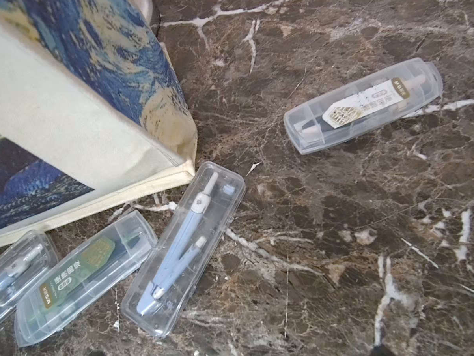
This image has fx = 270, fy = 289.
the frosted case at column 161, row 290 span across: 4.7 centimeters
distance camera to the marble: 20.4 centimeters
